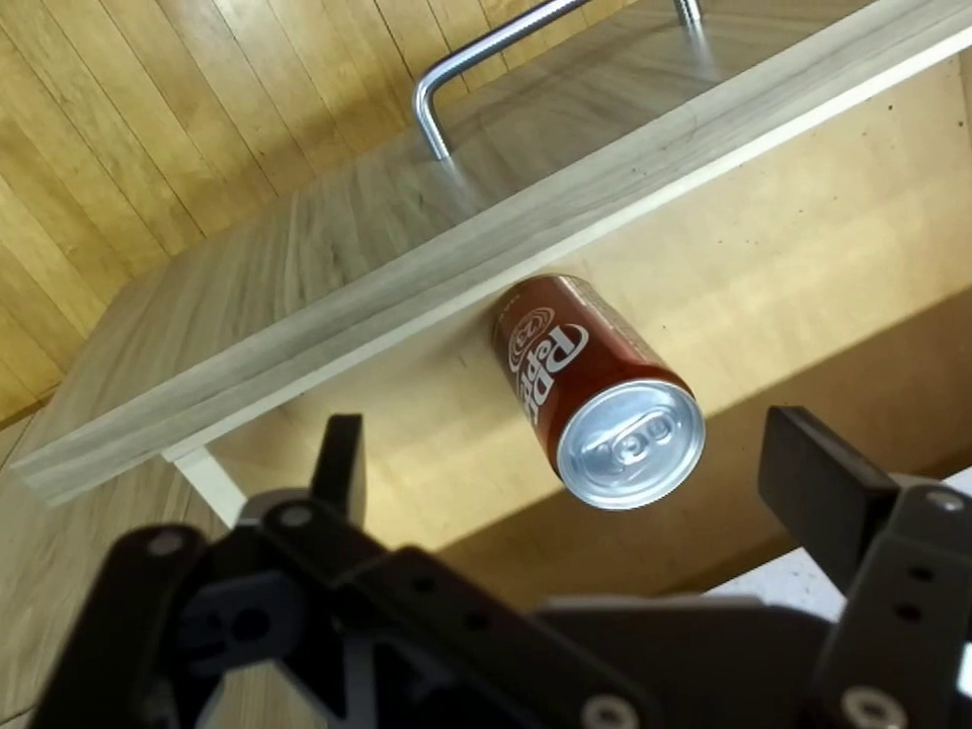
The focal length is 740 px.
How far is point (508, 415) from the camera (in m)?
0.37
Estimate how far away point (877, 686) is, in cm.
7.4
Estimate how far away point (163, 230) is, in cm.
100.1
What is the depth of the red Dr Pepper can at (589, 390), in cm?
27.0
